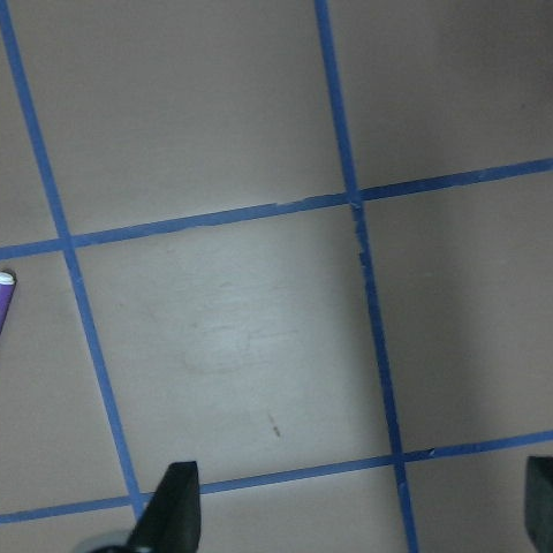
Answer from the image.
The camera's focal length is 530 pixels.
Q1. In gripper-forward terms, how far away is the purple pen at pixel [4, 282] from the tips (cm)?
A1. About 23.9 centimetres.

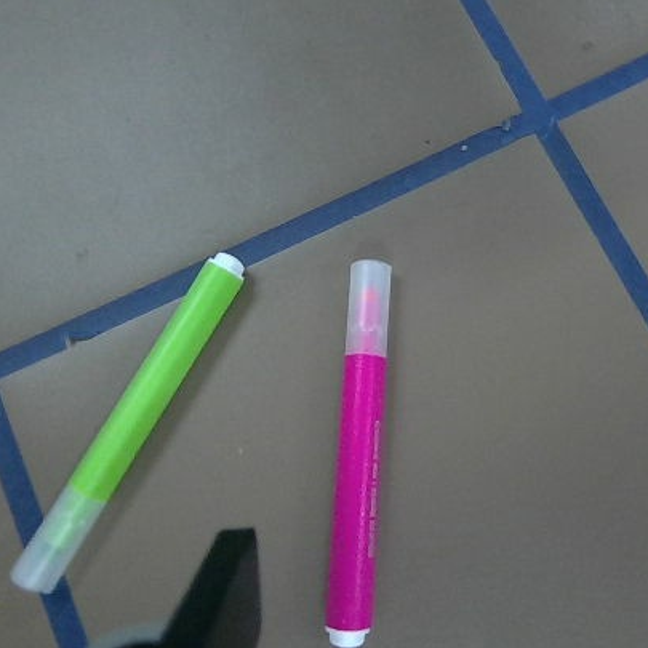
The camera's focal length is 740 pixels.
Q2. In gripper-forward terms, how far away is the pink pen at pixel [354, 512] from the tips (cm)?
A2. About 9.6 centimetres.

